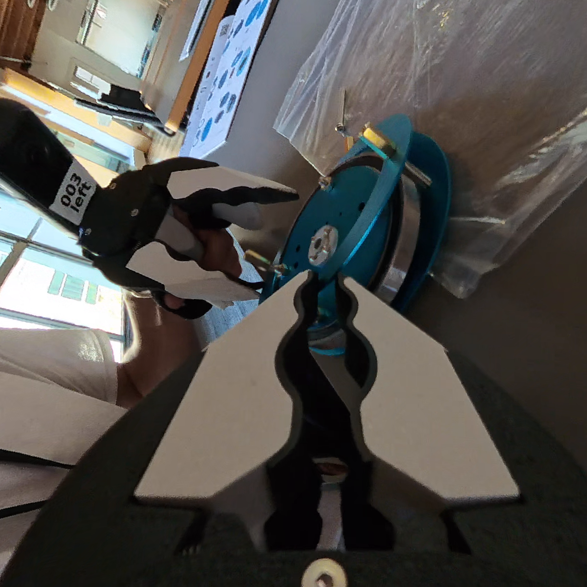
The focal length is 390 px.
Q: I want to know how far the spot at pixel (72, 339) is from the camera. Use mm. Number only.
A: 413
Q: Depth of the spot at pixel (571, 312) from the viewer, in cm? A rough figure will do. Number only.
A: 11
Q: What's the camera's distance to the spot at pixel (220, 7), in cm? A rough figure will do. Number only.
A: 106
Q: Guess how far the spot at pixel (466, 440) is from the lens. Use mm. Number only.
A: 68
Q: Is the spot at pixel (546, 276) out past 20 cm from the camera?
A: no
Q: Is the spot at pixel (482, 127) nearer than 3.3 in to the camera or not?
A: no
